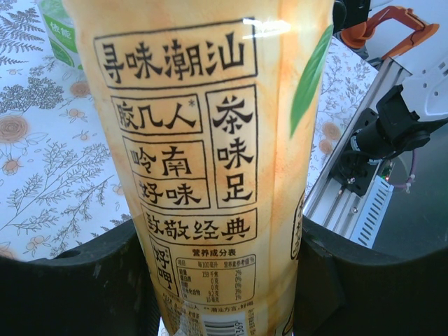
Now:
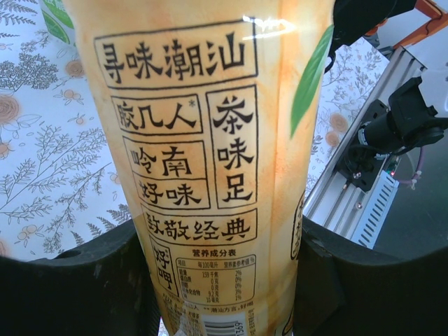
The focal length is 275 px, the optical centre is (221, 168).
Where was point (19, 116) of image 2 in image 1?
[28, 134]
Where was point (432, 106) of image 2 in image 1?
[414, 111]
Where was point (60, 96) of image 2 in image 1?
[65, 114]
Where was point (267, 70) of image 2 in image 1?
moved
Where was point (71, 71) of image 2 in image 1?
[75, 91]
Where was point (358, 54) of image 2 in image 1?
[348, 66]
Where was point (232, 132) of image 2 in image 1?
moved
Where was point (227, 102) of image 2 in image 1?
moved
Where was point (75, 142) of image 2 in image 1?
[79, 157]
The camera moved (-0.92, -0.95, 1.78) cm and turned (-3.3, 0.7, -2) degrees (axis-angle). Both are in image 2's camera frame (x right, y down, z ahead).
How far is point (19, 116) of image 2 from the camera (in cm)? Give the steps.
Same point in image 1: (28, 134)
Lens distortion: small
Corrected for the turn = (28, 134) rotated by (3.3, -0.7, 2) degrees = (23, 110)
Shift in y = 110 − 116 = -6 px, too small to triangulate
Estimated depth ≈ 33.3 cm
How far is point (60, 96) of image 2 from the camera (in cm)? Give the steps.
Same point in image 1: (65, 114)
Lens distortion: small
Corrected for the turn = (65, 114) rotated by (3.3, -0.7, 2) degrees = (61, 91)
Shift in y = 91 − 96 = -5 px, too small to triangulate
Estimated depth ≈ 35.7 cm
